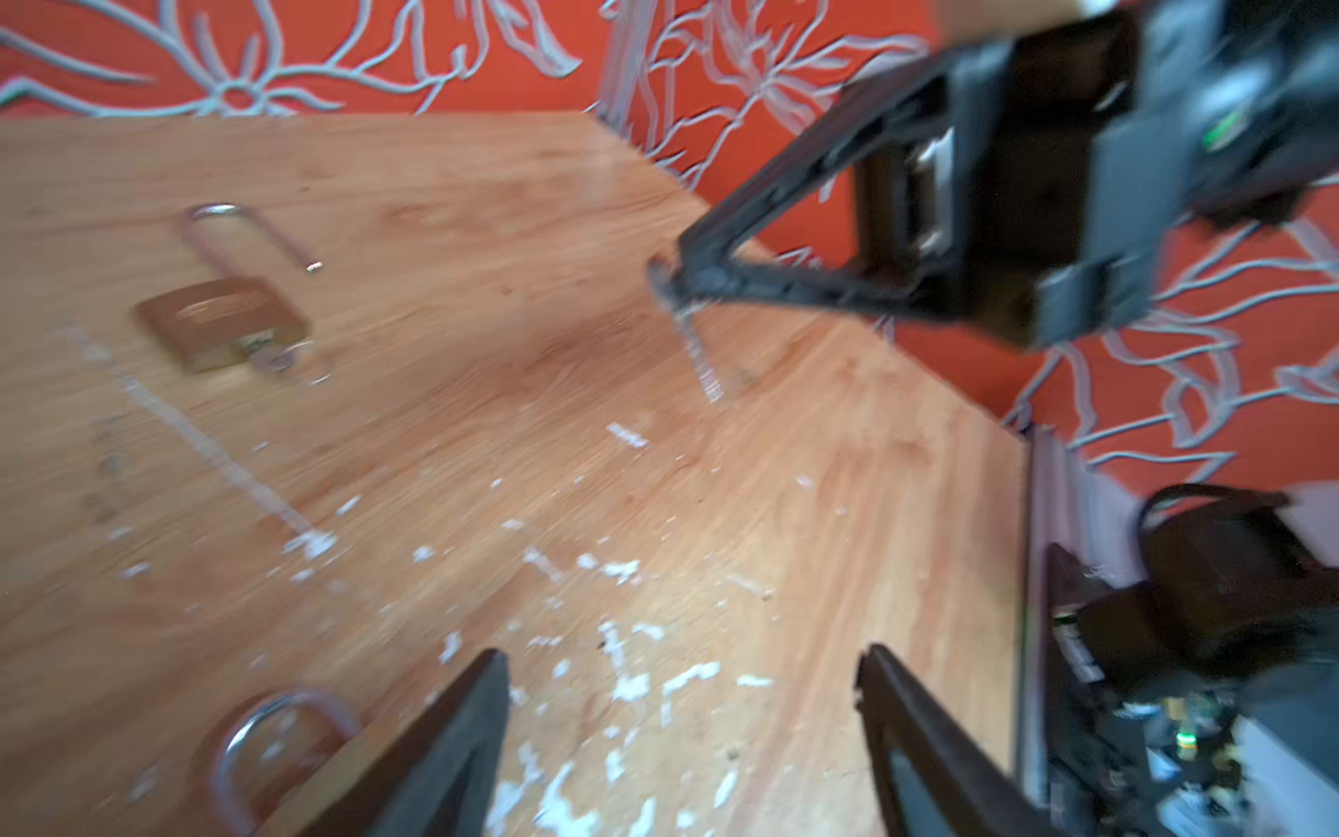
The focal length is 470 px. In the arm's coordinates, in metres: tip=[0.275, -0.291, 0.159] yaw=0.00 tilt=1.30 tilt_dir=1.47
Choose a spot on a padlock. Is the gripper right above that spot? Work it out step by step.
Padlock: pixel (230, 321)
Going straight down, the gripper lands at: (550, 805)
Error right in the image: about -0.211 m
Error up in the image: about 0.181 m
Image right, in the arm's axes = (cos(yaw), sin(yaw)) = (cos(0.00), sin(0.00)) = (1.000, 0.000)
Image up, in the arm's axes = (-sin(yaw), cos(yaw)) = (0.000, 1.000)
Move = error right * image right + error up * image up = -0.211 * (1.000, 0.000) + 0.181 * (0.000, 1.000) = (-0.211, 0.181) m
Goal = tip + move = (0.275, -0.291) + (-0.211, 0.181) = (0.064, -0.110) m
Length of the move = sqrt((-0.211)^2 + 0.181^2) = 0.278 m
Lined up (within 0.02 m)? 0.278 >= 0.02, so no
